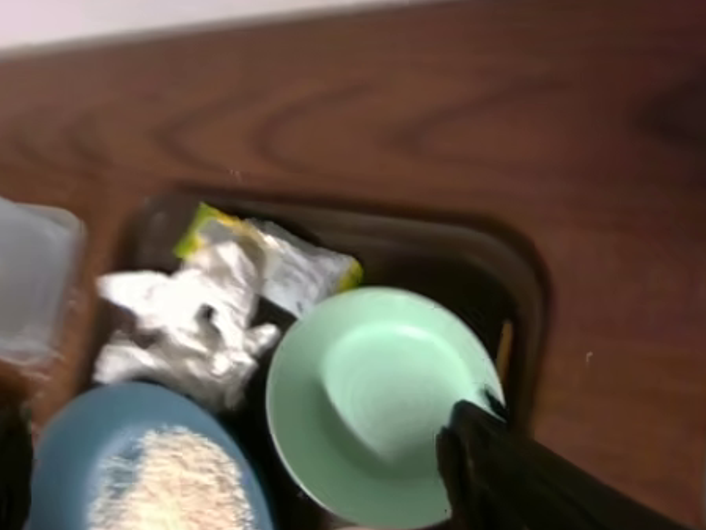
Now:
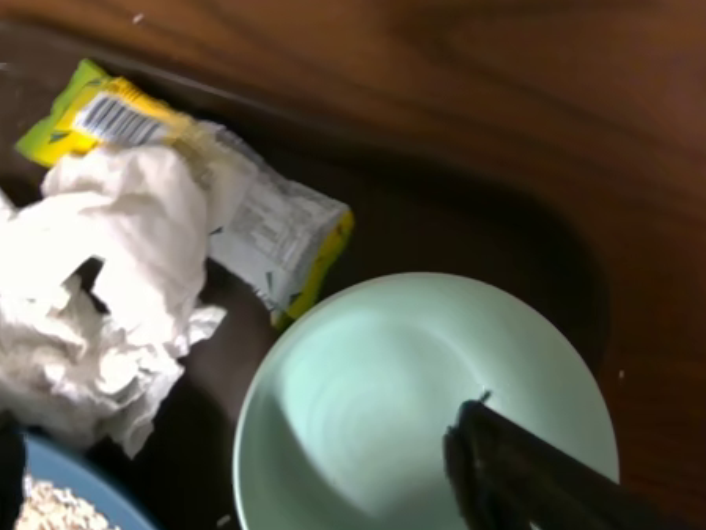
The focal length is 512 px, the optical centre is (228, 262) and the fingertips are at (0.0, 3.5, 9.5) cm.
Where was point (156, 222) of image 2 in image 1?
[226, 280]
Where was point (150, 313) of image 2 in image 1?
[230, 329]
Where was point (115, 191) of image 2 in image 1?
[207, 267]
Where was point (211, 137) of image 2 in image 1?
[261, 231]
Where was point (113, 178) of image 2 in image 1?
[206, 261]
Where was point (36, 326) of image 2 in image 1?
[185, 343]
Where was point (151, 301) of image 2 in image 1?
[229, 322]
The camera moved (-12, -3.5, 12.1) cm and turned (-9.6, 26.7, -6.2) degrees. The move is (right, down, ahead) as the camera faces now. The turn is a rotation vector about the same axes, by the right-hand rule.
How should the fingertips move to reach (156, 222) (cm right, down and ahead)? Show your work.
Same point in image 1: (226, 280)
Lens distortion: small
Corrected for the turn = (226, 280) rotated by (9.6, -26.7, 6.2) degrees = (-31, 174)
Shift in x = -31 − 156 = -187 px
Pixels from centre = -31 − 228 = -259 px
Depth = (focal length × move right − pixels from centre × move ahead) ÷ shift = (512 × (-12) − (-259) × 12.1) ÷ (-187) = (-6144 − (-3133.9)) ÷ (-187) = -3010.1 ÷ (-187) = 16.1 cm
Right of the camera = (x − centre x) × depth ÷ focal length = (156 − 228) × 16.1 ÷ 512 = -2.3 cm
Down from the camera = (y − centre y) × depth ÷ focal length = (222 − 262) × 16.1 ÷ 512 = -1.3 cm
From the fingertips = (right, down, depth) − fingertips = (-2.3, -1.3, 16.1) − (0.0, 3.5, 9.5) = (-2.3, -4.8, 6.6) cm
Is that point where the fingertips would close? no
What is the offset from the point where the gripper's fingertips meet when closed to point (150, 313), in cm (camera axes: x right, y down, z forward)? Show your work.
Same point in image 1: (230, 329)
Lens distortion: small
Corrected for the turn = (230, 329) rotated by (9.6, -26.7, 6.2) degrees = (-30, 230)
Shift in x = -30 − 150 = -180 px
Pixels from centre = -30 − 228 = -258 px
Depth = (focal length × move right − pixels from centre × move ahead) ÷ shift = (512 × (-12) − (-258) × 12.1) ÷ (-180) = (-6144 − (-3121.8)) ÷ (-180) = -3022.2 ÷ (-180) = 16.8 cm
Right of the camera = (x − centre x) × depth ÷ focal length = (150 − 228) × 16.8 ÷ 512 = -2.6 cm
Down from the camera = (y − centre y) × depth ÷ focal length = (313 − 262) × 16.8 ÷ 512 = 1.7 cm
From the fingertips = (right, down, depth) − fingertips = (-2.6, 1.7, 16.8) − (0.0, 3.5, 9.5) = (-2.6, -1.8, 7.3) cm
Is that point where the fingertips would close? no
